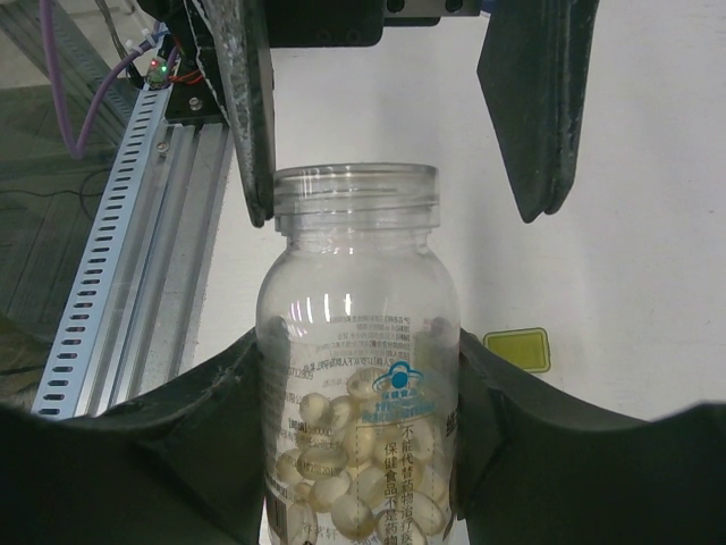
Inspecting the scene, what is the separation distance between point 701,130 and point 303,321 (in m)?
0.422

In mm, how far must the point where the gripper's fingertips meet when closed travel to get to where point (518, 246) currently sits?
229

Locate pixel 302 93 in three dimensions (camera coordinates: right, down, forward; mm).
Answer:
(-63, -182, 441)

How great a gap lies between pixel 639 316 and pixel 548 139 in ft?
0.858

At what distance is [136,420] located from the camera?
0.216ft

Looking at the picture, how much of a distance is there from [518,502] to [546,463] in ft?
0.051

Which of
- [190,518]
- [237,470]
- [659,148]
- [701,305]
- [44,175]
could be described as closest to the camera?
[190,518]

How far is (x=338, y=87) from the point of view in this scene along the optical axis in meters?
0.439

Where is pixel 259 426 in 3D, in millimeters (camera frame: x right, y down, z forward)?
(-26, 38, 110)

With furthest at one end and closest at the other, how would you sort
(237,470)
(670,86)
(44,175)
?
(44,175) → (670,86) → (237,470)

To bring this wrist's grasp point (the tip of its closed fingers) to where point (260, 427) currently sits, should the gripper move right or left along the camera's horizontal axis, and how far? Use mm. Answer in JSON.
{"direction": "left", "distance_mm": 25}

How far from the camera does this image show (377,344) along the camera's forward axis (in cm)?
8.9

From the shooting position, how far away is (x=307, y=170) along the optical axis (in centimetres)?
8.9

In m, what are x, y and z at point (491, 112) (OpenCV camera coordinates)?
(0.038, -0.049, 0.132)

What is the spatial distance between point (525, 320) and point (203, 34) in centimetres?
39.3

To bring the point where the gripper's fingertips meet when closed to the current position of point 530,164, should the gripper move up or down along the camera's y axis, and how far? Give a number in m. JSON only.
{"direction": "up", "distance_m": 0.045}

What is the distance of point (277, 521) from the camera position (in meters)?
0.101

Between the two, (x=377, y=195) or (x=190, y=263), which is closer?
(x=377, y=195)

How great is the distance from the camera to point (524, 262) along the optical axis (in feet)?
1.097

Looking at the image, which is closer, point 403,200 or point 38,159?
point 403,200

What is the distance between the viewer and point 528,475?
0.221 ft

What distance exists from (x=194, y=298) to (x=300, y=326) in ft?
0.978

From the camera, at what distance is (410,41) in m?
0.455

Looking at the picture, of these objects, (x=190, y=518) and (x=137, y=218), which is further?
(x=137, y=218)

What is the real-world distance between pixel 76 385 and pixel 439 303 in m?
0.355

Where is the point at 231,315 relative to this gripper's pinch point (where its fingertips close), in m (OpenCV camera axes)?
(-0.103, 0.013, 0.199)

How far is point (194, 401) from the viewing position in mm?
80
